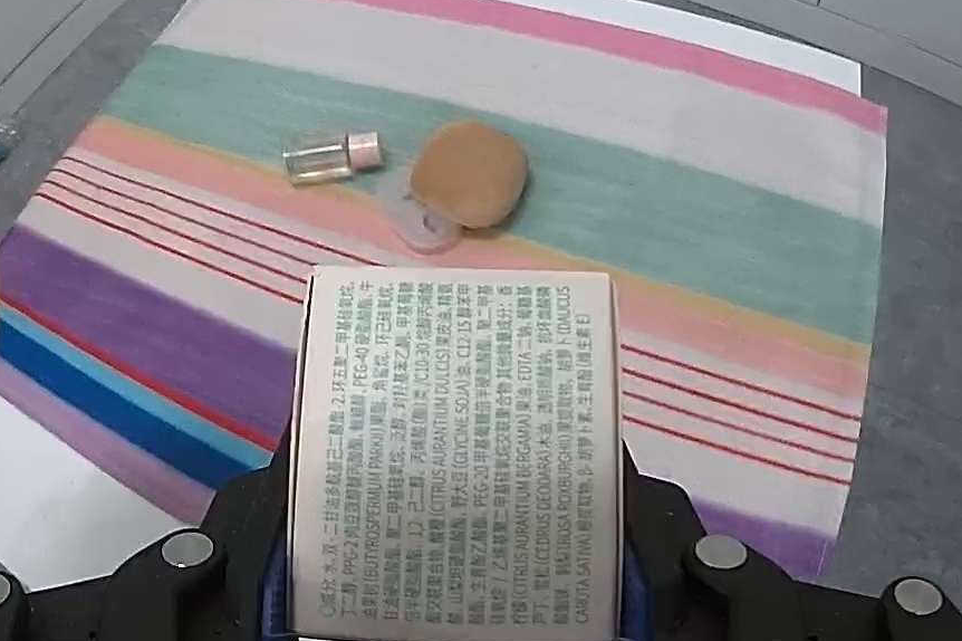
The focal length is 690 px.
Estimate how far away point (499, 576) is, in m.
0.076
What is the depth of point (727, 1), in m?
1.095
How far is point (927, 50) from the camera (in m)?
0.923
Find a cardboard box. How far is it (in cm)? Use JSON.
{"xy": [457, 403], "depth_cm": 8.3}
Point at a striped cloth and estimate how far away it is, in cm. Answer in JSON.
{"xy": [705, 177], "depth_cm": 39.1}
